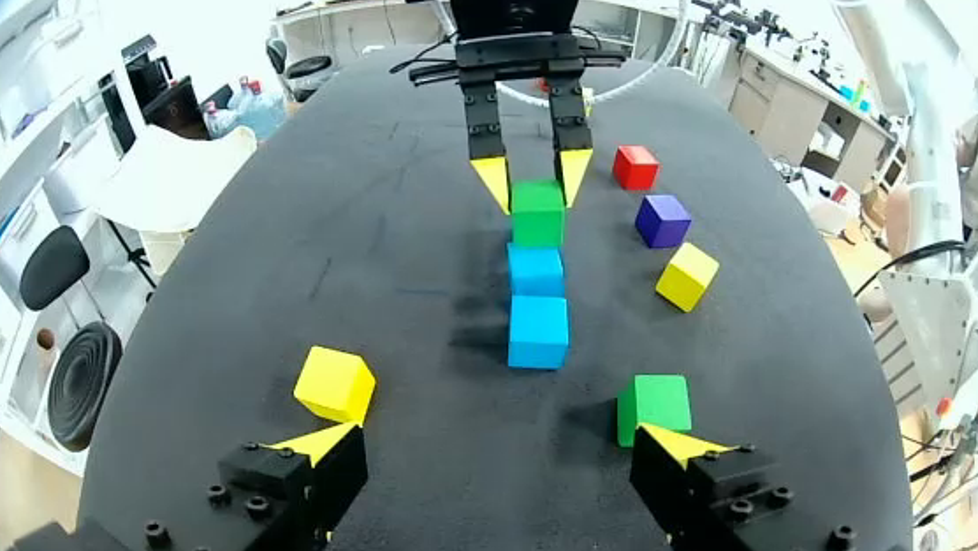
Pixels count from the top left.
**If the yellow cube at [693, 268] tows the green cube at [537, 201] behind it, which way is the pair heading in the image, left or right?**
right

**If you numbered the blue cube at [540, 328] and the yellow cube at [693, 268] from right to left, which would get number 1: the yellow cube at [693, 268] or the blue cube at [540, 328]?**
the yellow cube

**Turn the image a quarter turn anticlockwise: which of the blue cube at [540, 328] or the green cube at [537, 201] is then nearer the right-hand edge?**
the blue cube

